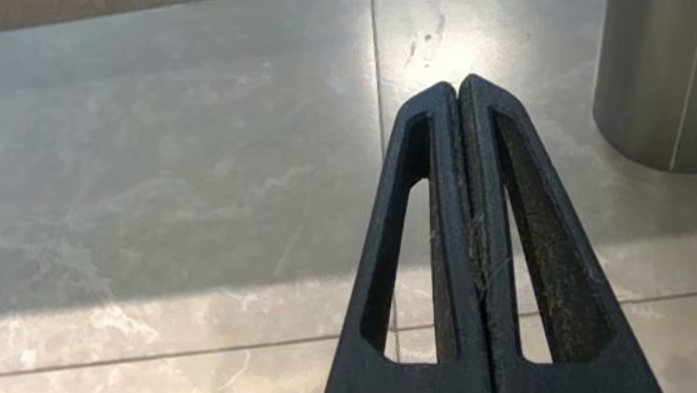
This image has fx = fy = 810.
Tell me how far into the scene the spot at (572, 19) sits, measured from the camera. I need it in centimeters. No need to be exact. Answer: About 108 cm
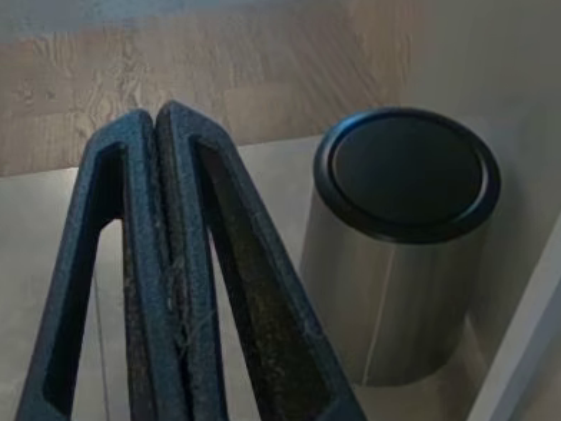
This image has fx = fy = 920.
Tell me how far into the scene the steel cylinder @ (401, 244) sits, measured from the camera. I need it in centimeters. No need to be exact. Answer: About 103 cm
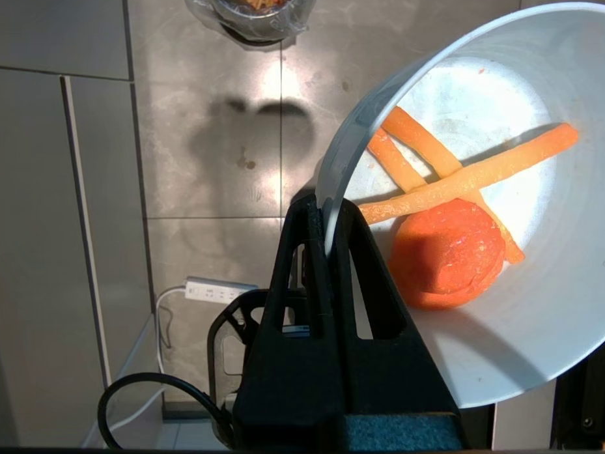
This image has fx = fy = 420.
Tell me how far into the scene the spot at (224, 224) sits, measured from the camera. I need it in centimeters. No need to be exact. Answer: About 119 cm
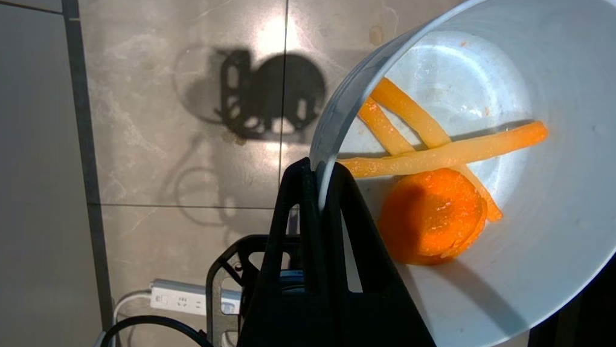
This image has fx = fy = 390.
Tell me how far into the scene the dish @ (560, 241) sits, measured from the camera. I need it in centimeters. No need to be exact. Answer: About 21 cm
